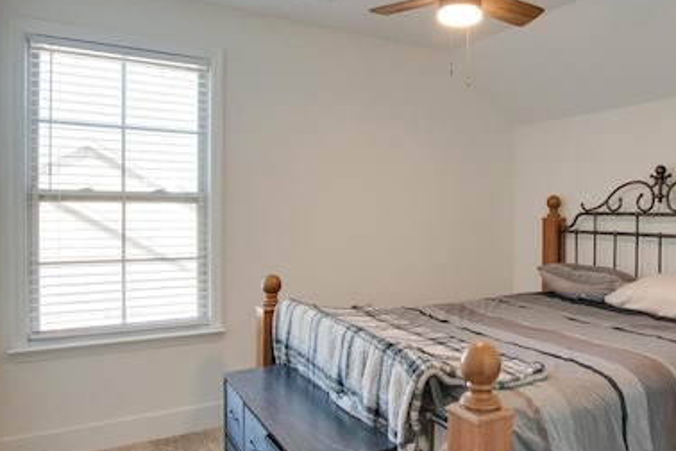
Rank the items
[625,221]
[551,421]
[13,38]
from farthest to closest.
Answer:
[625,221] > [13,38] > [551,421]

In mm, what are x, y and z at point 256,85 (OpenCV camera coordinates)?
(-502, -899, 3524)

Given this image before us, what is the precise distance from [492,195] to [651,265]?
139 cm

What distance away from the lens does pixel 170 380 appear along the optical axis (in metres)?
3.37

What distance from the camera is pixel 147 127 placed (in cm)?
330

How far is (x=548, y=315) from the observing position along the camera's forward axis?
2.94m

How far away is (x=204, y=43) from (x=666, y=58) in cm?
278

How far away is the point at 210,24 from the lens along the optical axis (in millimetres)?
3399

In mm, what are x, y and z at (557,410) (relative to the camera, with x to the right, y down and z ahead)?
(700, 589, 1658)

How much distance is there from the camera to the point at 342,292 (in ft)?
12.5

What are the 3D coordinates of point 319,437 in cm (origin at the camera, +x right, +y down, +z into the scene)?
(-5, 70, 182)

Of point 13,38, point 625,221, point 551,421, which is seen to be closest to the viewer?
point 551,421

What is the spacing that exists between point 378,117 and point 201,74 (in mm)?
1229

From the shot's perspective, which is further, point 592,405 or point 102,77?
point 102,77

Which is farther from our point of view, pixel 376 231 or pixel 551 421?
pixel 376 231

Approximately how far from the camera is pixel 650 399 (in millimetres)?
1862

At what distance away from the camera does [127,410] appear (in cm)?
329

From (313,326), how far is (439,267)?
201 centimetres

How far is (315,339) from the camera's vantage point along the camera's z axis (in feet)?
7.66

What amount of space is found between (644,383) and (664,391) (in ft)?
0.35

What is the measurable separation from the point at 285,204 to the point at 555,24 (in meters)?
2.09

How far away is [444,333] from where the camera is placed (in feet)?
8.15

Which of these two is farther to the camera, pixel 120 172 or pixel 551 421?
pixel 120 172
